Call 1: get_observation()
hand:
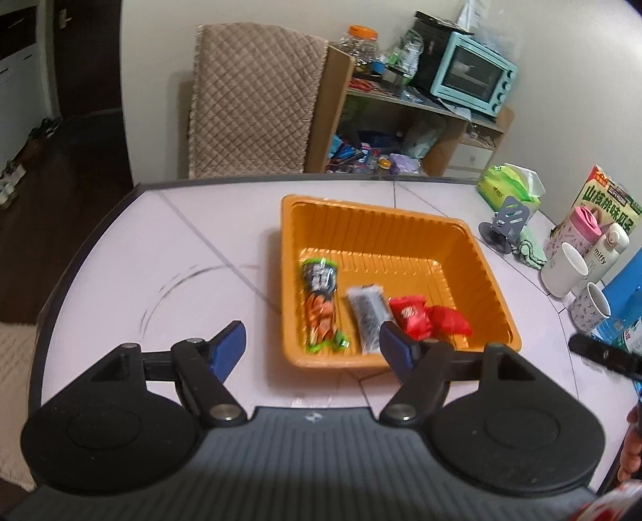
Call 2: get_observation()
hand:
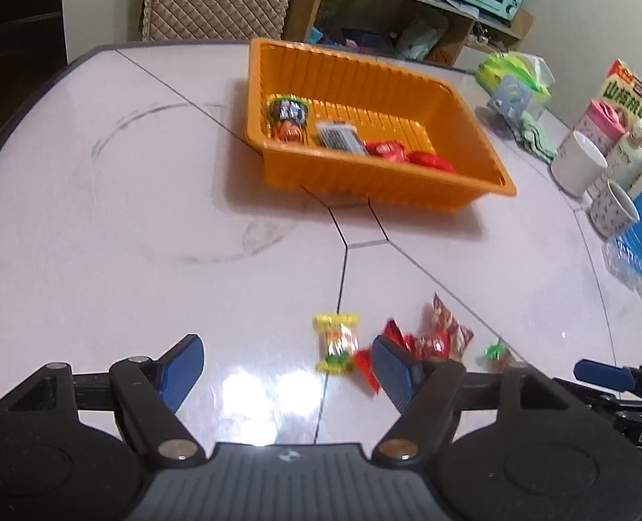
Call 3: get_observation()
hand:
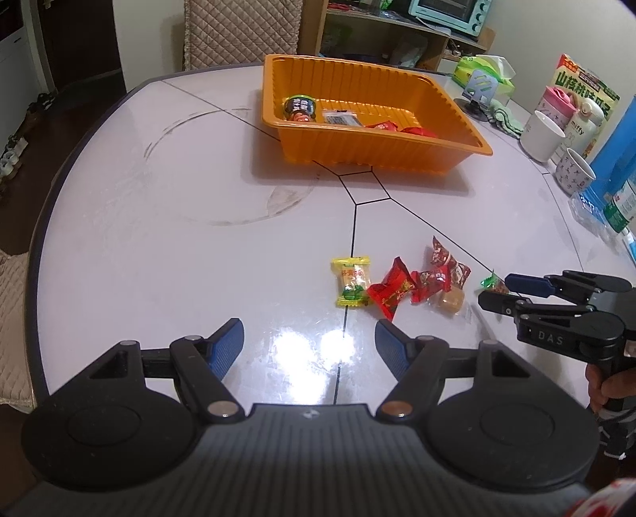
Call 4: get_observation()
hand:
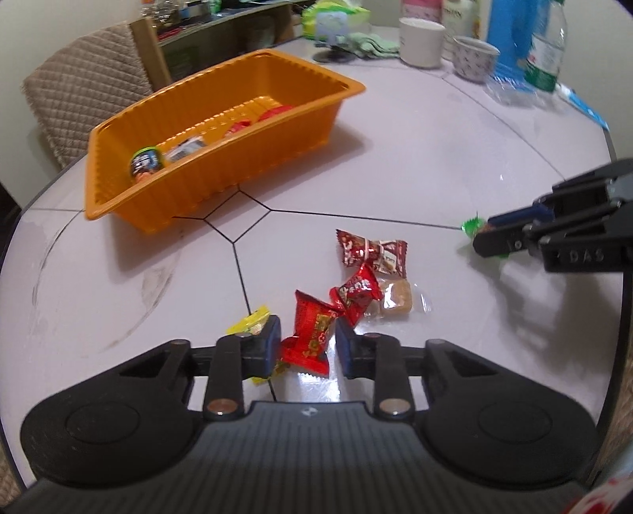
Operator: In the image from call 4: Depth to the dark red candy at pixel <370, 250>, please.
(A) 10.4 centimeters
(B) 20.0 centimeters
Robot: (B) 20.0 centimeters
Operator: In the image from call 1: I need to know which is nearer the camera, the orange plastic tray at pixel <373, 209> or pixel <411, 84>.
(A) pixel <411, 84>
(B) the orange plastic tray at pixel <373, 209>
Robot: (B) the orange plastic tray at pixel <373, 209>
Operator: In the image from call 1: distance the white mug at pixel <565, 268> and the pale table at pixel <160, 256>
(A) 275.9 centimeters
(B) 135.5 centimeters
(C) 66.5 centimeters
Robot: (C) 66.5 centimeters
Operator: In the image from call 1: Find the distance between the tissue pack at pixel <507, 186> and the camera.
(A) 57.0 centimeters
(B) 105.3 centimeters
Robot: (A) 57.0 centimeters
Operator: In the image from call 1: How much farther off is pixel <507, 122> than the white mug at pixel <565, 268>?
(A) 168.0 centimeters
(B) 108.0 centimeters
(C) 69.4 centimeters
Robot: (C) 69.4 centimeters
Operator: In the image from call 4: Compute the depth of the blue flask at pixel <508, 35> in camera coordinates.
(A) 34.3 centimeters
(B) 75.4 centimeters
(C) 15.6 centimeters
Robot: (A) 34.3 centimeters
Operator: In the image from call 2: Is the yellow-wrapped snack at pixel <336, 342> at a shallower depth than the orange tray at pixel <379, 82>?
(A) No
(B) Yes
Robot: (B) Yes
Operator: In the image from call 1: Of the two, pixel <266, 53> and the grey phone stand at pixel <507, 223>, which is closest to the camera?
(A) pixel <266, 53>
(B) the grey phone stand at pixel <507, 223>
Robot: (B) the grey phone stand at pixel <507, 223>
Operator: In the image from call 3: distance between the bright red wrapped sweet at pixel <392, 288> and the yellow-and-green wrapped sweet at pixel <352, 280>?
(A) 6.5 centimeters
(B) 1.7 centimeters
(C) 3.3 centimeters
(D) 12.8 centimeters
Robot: (C) 3.3 centimeters
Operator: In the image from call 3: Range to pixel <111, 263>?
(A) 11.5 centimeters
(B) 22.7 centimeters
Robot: (B) 22.7 centimeters
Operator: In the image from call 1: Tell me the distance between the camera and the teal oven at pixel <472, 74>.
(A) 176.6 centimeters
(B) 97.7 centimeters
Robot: (B) 97.7 centimeters
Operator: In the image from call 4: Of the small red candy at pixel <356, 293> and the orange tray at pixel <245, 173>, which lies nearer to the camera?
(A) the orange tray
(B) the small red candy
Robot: (B) the small red candy
